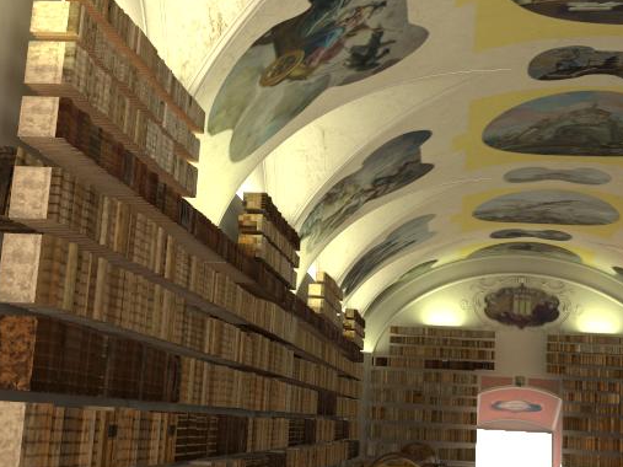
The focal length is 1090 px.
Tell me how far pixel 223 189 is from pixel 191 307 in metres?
1.73

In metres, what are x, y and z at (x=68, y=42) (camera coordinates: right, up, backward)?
(-1.68, 1.32, -7.50)

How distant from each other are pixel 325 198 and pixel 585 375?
1770 centimetres

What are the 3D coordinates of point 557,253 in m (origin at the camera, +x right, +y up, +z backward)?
(7.99, -0.65, -35.38)

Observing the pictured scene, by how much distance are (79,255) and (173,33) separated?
4.33 meters

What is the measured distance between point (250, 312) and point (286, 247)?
126 inches

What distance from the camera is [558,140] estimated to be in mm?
21815

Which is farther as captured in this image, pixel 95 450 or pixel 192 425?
pixel 192 425

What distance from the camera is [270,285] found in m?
16.2

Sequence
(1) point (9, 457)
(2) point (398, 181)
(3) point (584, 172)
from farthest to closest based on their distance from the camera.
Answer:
(3) point (584, 172) > (2) point (398, 181) > (1) point (9, 457)

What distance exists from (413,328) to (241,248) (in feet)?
73.1

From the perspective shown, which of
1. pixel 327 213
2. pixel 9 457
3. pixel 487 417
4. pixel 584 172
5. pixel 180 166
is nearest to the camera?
pixel 9 457

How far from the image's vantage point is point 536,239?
109 ft

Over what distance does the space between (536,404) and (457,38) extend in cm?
2353

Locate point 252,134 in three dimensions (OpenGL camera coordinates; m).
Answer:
(-0.77, 1.29, -14.15)

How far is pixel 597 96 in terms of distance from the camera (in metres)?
18.8

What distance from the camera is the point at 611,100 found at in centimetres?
1891

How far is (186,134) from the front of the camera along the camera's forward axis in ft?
34.8

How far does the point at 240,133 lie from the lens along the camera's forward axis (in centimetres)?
1372

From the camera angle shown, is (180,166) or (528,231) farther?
(528,231)

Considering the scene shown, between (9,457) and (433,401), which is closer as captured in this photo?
(9,457)

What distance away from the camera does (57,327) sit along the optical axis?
24.2 ft

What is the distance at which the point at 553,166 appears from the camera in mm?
23990
